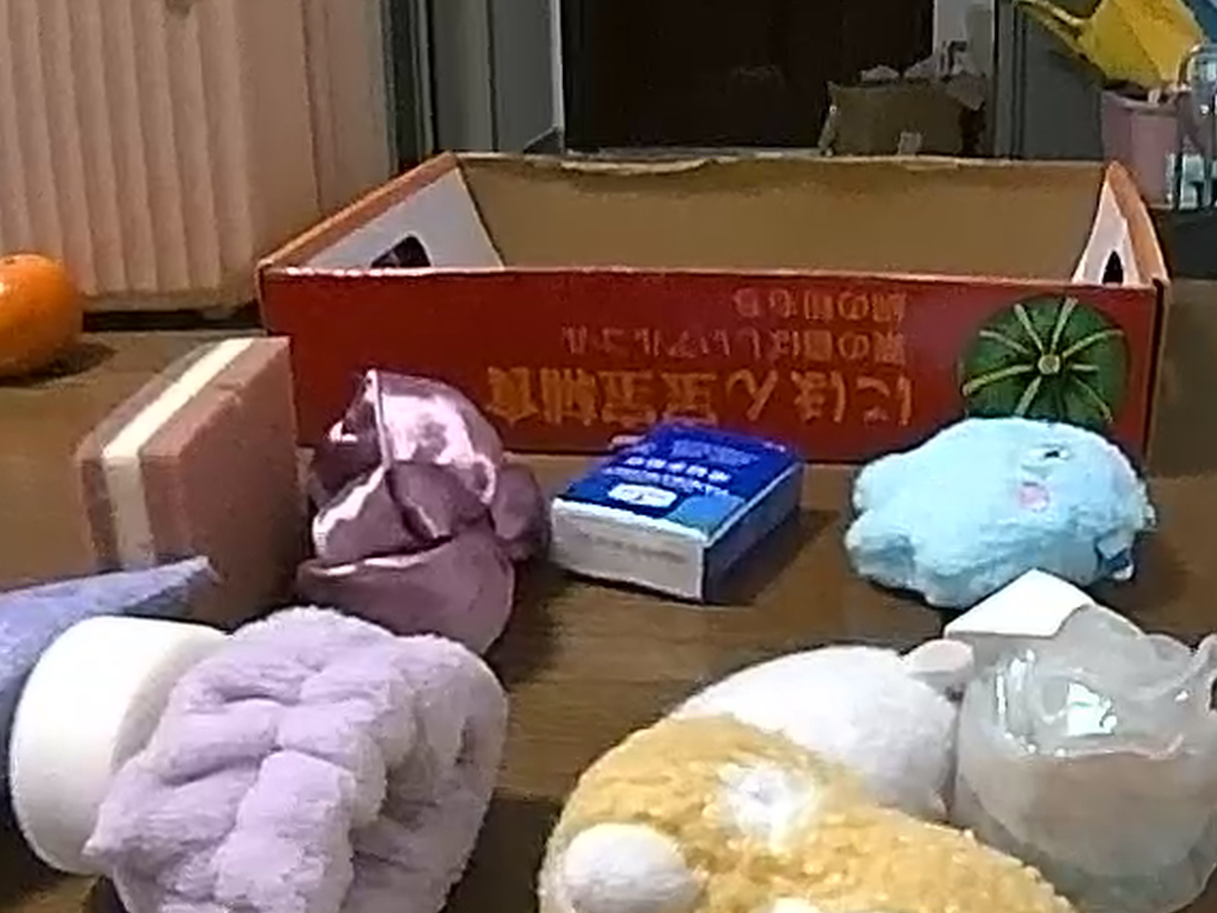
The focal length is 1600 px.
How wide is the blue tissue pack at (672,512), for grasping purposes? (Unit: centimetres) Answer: 6.5 centimetres
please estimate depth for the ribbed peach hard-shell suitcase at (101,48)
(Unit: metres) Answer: 0.677 metres
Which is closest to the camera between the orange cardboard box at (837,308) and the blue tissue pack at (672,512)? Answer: The blue tissue pack
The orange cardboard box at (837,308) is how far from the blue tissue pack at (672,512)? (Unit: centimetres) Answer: 11.6 centimetres
